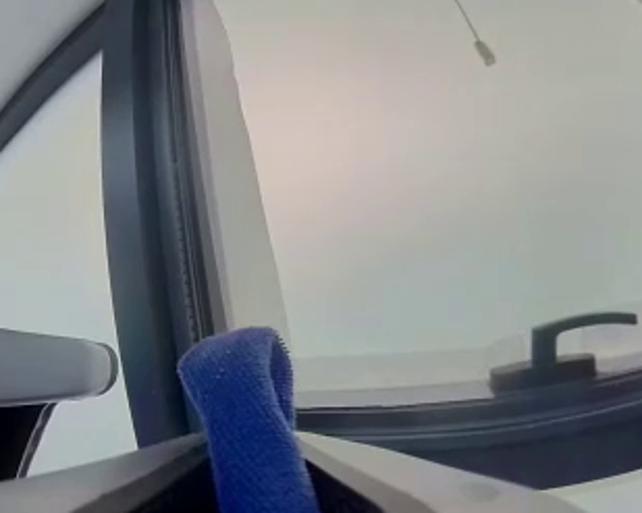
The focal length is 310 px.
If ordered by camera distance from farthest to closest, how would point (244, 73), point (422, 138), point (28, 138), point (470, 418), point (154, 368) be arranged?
point (28, 138)
point (244, 73)
point (422, 138)
point (154, 368)
point (470, 418)

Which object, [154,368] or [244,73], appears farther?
[244,73]

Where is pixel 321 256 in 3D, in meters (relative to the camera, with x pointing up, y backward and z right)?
(0.000, -0.407, 0.000)

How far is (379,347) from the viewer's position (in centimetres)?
38.0

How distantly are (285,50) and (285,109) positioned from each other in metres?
0.10

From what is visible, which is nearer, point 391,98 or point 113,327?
point 391,98

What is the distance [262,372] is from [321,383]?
346mm

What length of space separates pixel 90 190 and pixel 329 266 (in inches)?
20.39

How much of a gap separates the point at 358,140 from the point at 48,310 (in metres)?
0.77

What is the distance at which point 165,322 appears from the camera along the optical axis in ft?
1.17

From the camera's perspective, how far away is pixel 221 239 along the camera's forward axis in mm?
444

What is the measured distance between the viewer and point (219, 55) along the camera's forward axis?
18.42 inches

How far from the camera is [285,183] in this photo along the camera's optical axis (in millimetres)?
426

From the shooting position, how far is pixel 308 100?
0.42 metres

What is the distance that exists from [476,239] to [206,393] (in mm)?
354

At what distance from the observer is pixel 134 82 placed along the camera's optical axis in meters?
0.39

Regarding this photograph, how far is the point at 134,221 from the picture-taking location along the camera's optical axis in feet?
1.18

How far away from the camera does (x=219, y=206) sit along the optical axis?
0.45m

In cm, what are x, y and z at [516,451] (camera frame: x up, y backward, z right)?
(-18.5, -26.2, 20.2)

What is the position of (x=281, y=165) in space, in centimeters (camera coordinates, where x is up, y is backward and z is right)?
(12.8, -42.9, -5.2)

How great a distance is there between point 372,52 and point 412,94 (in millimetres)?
84

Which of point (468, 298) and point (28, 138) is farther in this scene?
point (28, 138)

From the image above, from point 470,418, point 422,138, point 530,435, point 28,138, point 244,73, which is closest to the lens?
point 530,435
